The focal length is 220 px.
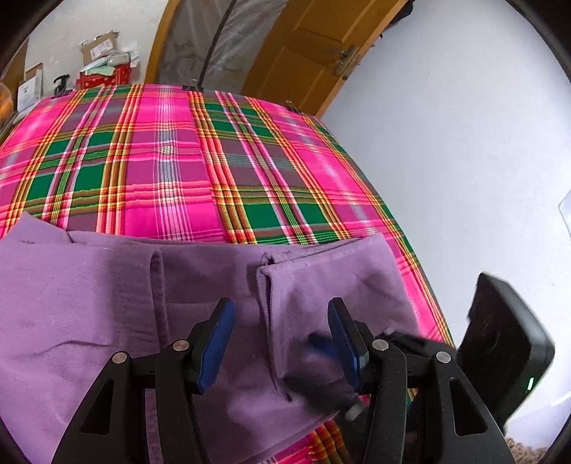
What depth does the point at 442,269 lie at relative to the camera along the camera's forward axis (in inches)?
31.33

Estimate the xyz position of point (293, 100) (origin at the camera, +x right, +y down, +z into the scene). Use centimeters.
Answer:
(4.8, -79.5, 102.0)

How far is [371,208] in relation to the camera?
379 millimetres

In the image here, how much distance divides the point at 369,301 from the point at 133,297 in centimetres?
21.0

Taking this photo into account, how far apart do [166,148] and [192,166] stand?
0.163 ft

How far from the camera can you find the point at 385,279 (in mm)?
234

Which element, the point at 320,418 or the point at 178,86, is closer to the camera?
the point at 320,418

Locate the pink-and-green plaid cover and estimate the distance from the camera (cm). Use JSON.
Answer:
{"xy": [185, 168], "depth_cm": 23.1}

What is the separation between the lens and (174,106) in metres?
0.297

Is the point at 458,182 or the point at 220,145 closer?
the point at 220,145

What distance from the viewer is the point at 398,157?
88.1 cm

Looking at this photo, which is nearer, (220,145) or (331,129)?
(220,145)

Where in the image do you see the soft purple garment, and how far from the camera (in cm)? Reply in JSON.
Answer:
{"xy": [107, 303], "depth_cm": 9.6}

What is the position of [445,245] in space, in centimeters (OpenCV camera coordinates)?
(69.4, -0.4, 77.1)

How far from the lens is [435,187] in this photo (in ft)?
2.512

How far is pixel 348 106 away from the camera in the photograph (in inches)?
40.57

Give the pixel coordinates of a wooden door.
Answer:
[314, 50]

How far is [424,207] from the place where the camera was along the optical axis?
0.828 metres

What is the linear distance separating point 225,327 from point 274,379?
79 mm

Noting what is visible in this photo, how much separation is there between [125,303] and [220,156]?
0.227 metres
